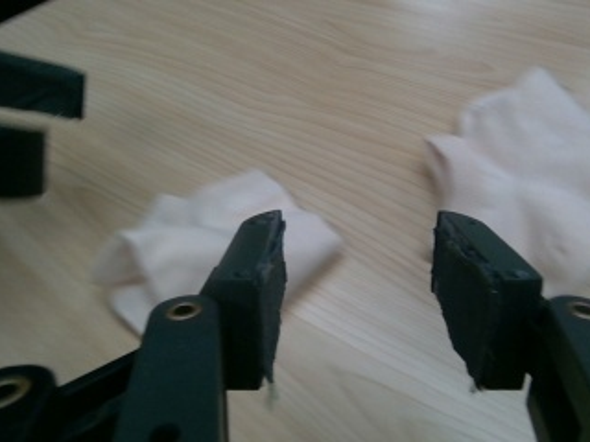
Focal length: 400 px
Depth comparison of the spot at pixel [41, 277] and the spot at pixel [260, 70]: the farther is the spot at pixel [260, 70].
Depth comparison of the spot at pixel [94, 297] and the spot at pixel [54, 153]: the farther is the spot at pixel [54, 153].
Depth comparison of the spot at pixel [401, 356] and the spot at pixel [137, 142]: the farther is the spot at pixel [137, 142].
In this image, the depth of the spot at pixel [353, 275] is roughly 7.2 inches.
